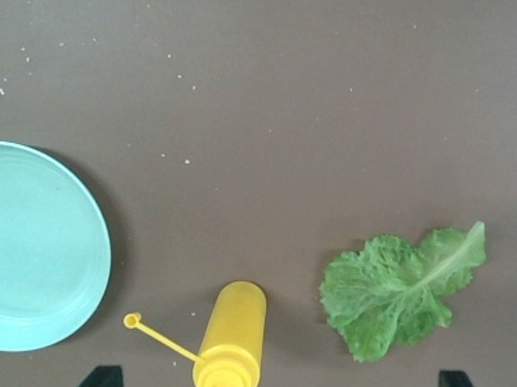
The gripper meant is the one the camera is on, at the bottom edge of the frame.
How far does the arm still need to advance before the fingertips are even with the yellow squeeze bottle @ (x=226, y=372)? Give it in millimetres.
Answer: about 195 millimeters
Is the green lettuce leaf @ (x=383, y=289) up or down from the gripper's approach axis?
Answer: down
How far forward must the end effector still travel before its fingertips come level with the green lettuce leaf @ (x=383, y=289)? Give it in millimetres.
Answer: about 327 millimeters
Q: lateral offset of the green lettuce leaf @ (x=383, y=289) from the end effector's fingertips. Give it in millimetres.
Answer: 72 millimeters to the right
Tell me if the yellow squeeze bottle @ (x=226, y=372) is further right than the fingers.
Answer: no
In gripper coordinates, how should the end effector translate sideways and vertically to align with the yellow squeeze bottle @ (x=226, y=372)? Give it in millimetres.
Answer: 52 millimeters to the left, 91 millimeters down
